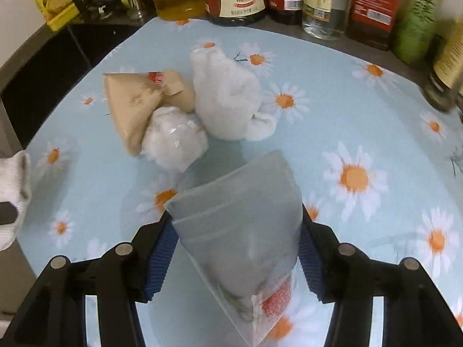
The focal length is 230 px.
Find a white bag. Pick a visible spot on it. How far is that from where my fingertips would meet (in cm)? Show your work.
Where the fingertips would meet: pixel (235, 212), depth ≈ 12.9 cm
White bag: pixel (228, 91), depth ≈ 17.2 cm
Ahead = object depth − fingertip depth = 17.2 − 12.9 = 4.3 cm
Right of the fingertips ≈ -0.5 cm
Down from the fingertips ≈ -7.9 cm
Total distance = √(ahead² + right² + down²) = √(4.3² + (-0.5)² + (-7.9)²) = 9.0 cm
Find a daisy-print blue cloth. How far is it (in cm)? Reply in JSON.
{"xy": [393, 174], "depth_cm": 17.5}
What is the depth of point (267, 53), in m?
0.275
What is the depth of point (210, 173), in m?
0.199
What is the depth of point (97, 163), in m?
0.219
